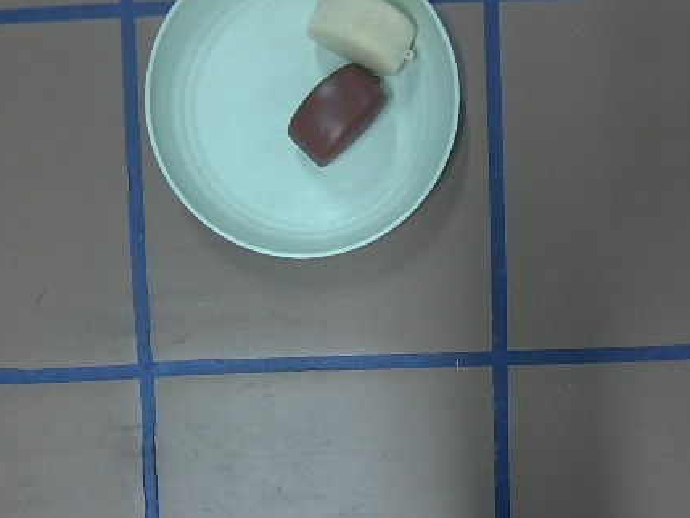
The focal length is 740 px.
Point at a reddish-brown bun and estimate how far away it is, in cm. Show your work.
Pixel: (338, 116)
Endpoints: (301, 148), (374, 75)
Span in the image = √((374 − 301)² + (148 − 75)²) = 103 px
Real span ≈ 6.4 cm
Distance = focal length × real span / span in the image = 740 × 6.4 / 103 = 46.0 cm
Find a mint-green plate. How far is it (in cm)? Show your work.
Pixel: (235, 152)
Endpoints: (145, 115), (459, 115)
Span in the image = 459 − 145 = 314 px
Real span ≈ 20.0 cm
Distance = focal length × real span / span in the image = 740 × 20.0 / 314 = 47.1 cm
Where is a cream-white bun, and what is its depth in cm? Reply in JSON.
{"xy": [364, 26], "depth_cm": 46.5}
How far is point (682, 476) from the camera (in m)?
0.506
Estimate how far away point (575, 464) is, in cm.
50.7
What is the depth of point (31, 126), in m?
0.502
